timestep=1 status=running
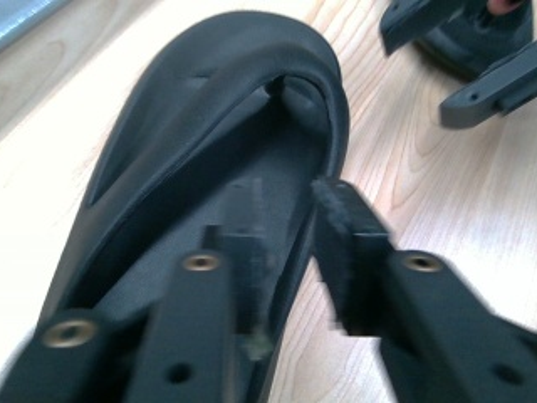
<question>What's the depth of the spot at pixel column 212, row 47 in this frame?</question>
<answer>Approximately 201 mm</answer>
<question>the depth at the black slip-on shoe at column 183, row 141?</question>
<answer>Approximately 143 mm</answer>
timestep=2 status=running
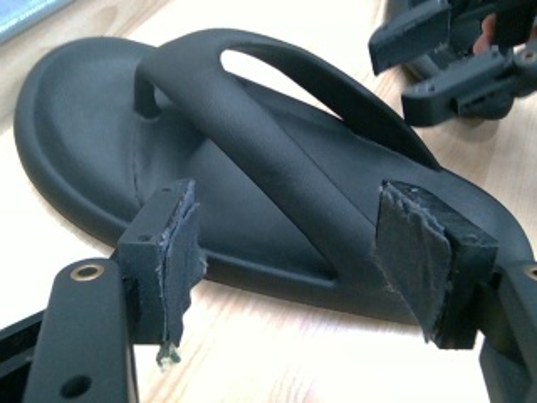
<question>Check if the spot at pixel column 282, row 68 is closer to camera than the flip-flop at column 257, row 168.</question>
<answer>Nope</answer>
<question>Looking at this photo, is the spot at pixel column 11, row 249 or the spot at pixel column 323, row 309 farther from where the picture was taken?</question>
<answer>The spot at pixel column 323, row 309</answer>
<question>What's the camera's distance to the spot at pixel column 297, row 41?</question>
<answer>Approximately 265 mm</answer>
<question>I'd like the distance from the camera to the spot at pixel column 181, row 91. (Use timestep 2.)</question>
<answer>Approximately 144 mm</answer>
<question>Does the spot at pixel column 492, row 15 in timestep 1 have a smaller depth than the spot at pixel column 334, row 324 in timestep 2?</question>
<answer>Nope</answer>
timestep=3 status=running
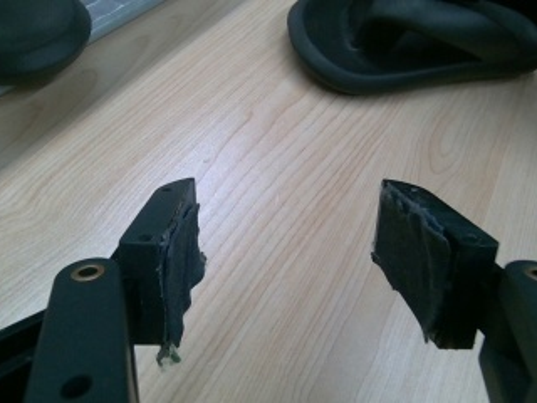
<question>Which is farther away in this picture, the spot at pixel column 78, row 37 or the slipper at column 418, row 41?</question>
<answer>The slipper at column 418, row 41</answer>
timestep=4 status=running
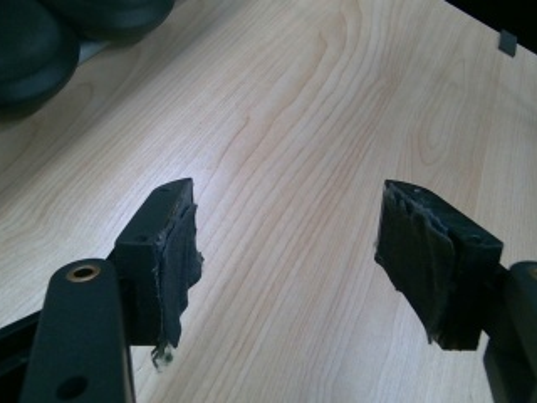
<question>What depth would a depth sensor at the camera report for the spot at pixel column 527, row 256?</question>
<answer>Approximately 268 mm</answer>
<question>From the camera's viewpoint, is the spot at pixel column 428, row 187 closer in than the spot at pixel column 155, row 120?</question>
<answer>Nope</answer>
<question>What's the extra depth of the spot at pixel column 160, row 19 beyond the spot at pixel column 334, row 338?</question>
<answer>Approximately 42 mm</answer>
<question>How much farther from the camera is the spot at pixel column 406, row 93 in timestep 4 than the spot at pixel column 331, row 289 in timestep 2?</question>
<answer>154 mm</answer>
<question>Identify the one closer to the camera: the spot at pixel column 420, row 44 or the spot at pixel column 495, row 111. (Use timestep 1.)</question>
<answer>The spot at pixel column 495, row 111</answer>
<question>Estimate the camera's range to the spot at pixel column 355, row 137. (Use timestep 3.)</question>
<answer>Approximately 266 mm</answer>
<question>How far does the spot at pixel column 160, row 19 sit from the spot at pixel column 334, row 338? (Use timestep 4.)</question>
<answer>Approximately 223 mm</answer>
